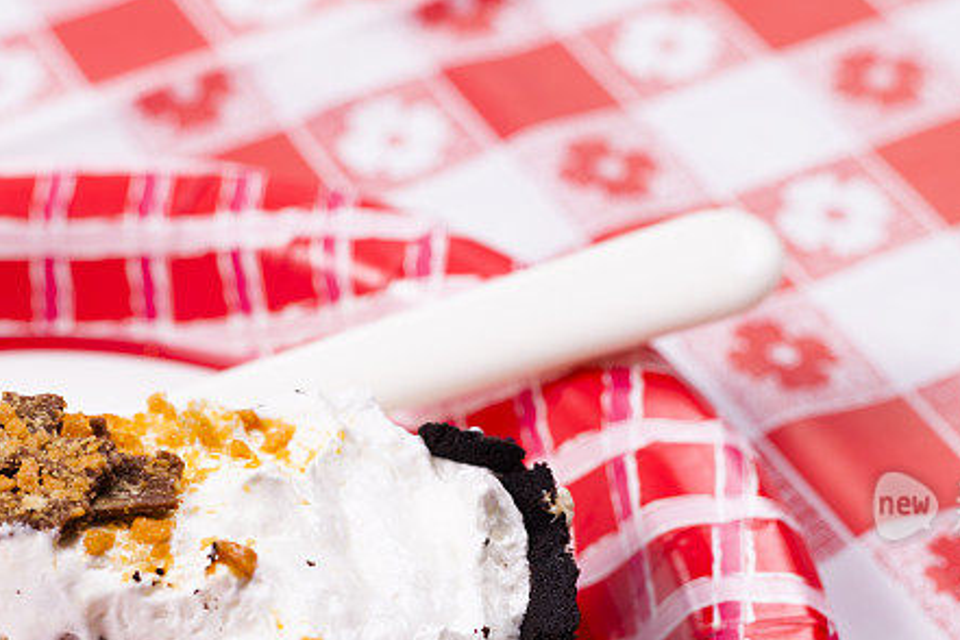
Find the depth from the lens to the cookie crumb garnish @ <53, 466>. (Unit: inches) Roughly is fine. 12
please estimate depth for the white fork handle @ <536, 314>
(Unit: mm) 374
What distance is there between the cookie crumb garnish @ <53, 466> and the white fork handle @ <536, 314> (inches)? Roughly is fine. 3
